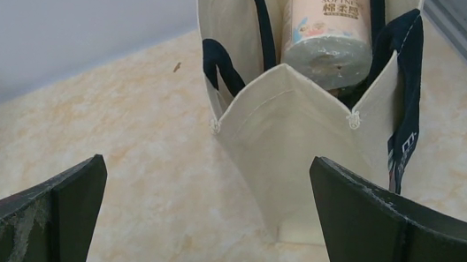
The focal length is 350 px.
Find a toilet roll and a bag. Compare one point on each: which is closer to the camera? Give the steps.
Toilet roll: pixel (327, 47), depth: about 39.0 cm
Bag: pixel (276, 120), depth: about 27.3 cm
Compare the depths: 27.3 < 39.0
Answer: bag
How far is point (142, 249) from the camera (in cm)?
47.7
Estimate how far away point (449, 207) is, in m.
0.385
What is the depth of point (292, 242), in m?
0.414
